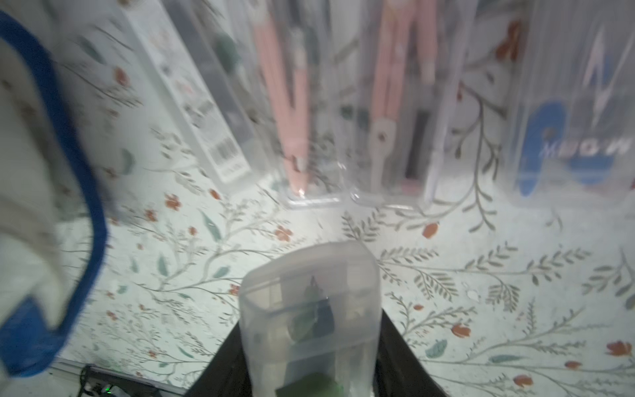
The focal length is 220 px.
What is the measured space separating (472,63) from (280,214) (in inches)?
5.40

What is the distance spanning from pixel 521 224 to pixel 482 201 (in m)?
0.024

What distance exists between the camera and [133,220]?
0.222 meters

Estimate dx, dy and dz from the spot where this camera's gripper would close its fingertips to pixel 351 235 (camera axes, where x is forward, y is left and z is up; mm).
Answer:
(61, -25, 25)

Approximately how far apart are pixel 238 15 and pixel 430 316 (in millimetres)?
222

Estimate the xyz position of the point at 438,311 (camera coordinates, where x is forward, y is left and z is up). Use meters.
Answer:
(0.159, -0.089, -0.078)

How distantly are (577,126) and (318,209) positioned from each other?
129 mm

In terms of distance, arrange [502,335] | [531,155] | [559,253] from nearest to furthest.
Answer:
[531,155] < [559,253] < [502,335]

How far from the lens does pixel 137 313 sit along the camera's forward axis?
0.294 meters

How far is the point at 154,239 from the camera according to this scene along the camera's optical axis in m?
0.223

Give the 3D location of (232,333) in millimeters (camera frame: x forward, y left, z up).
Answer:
(72, 26, -42)

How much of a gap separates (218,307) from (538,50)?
0.296m

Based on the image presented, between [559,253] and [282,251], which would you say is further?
[282,251]

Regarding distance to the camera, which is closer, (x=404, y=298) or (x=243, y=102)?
(x=243, y=102)

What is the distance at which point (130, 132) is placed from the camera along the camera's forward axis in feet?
0.591

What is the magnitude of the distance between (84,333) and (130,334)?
0.436 feet

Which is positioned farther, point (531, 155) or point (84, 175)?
point (84, 175)

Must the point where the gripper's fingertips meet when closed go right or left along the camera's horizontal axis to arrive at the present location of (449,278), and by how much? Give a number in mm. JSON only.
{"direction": "right", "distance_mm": 89}

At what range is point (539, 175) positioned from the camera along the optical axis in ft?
0.342

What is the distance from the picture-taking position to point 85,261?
282 millimetres

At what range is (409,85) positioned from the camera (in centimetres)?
10.6

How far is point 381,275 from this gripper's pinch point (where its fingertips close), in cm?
8.2

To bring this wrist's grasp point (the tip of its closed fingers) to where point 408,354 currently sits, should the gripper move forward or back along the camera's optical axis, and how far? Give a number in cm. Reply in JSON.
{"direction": "back", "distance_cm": 3.5}

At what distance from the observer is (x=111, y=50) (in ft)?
0.516

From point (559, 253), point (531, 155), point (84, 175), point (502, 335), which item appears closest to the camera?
point (531, 155)

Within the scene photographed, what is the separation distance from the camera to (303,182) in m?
0.139

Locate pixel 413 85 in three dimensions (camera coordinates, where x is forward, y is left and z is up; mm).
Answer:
(106, -47, 49)
